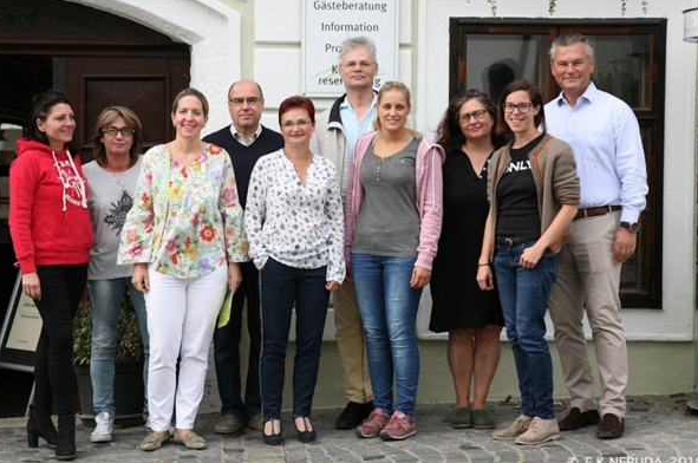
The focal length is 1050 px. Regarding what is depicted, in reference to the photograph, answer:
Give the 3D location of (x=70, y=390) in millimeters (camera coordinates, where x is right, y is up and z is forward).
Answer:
(-1460, -832, 5508)

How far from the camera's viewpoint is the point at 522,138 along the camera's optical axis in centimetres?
559

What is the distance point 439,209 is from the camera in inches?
224

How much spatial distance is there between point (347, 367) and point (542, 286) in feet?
4.31

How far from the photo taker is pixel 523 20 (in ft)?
22.4

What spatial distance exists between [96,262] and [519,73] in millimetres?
3003

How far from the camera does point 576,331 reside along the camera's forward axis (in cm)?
604

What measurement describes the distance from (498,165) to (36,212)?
7.95ft

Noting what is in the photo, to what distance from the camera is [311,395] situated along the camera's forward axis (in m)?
5.82

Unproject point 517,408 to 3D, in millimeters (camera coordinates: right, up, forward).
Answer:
(1068, -1117, 6673)

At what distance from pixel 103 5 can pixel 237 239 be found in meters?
1.98

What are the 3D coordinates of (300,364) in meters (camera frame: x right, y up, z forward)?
(-0.27, -0.73, 5.77)

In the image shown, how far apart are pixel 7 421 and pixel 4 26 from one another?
2499 mm

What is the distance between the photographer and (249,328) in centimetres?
610

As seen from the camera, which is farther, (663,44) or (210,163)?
(663,44)

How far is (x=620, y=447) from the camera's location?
555cm

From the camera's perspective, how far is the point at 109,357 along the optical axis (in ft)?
19.7

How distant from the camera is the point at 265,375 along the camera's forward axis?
573cm

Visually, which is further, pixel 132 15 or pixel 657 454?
pixel 132 15

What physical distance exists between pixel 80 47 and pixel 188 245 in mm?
1970
